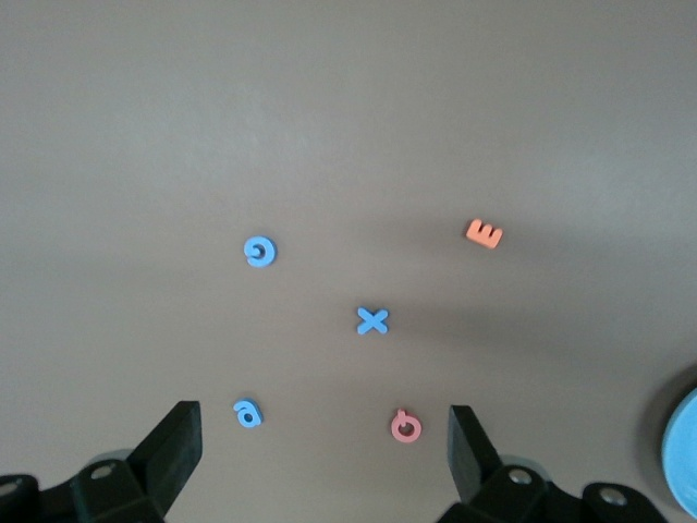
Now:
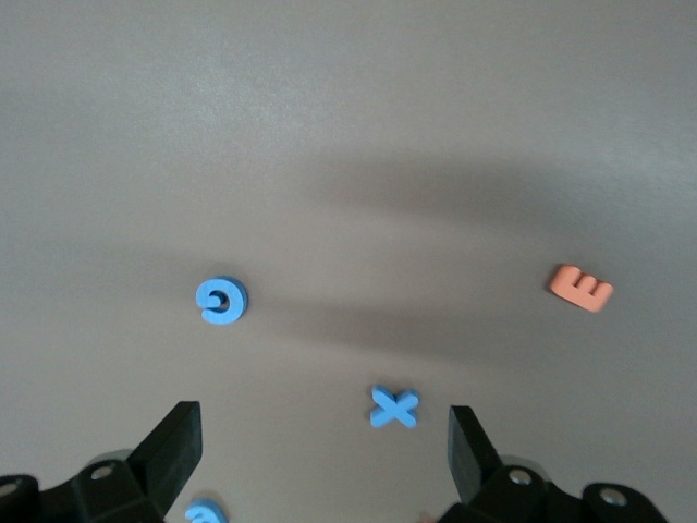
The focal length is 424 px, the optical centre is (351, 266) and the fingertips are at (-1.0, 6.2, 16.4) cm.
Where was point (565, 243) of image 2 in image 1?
[472, 205]
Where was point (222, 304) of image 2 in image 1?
[261, 253]
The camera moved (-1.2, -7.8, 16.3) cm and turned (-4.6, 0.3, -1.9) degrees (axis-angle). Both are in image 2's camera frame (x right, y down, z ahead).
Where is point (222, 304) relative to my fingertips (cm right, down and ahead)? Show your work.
Same point in image 1: (261, 253)
Lens distortion: small
Without the rotation = (261, 253) rotated by (4.6, -0.3, 1.9) degrees = (259, 216)
Disparity in y = 216 - 304 = -88 px
Pixels from centre = 216 - 266 = -50 px
Depth = (focal length * move down - pixels from centre * move ahead) / disparity = (424 * (-7.8) - (-50) * 16.3) / (-88) = (-3307.2 - (-815)) / (-88) = -2492.2 / (-88) = 28.3 cm
Right of the camera = (x - centre x) * depth / focal length = (222 - 351) * 28.3 / 424 = -8.6 cm
Down from the camera = (y - centre y) * depth / focal length = (304 - 266) * 28.3 / 424 = 2.5 cm
Offset = (right, down, depth) - fingertips = (-8.6, 2.5, 28.3) - (-1.0, 6.2, 16.4) = (-7.6, -3.7, 11.9) cm
Is that point where the fingertips would close? no
